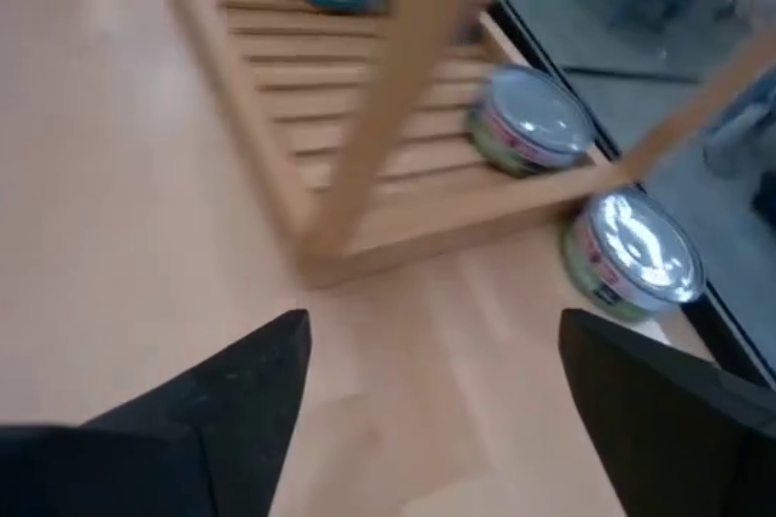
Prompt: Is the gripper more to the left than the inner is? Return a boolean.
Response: true

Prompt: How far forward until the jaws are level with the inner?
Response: 22.9 cm

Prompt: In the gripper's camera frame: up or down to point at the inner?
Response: up

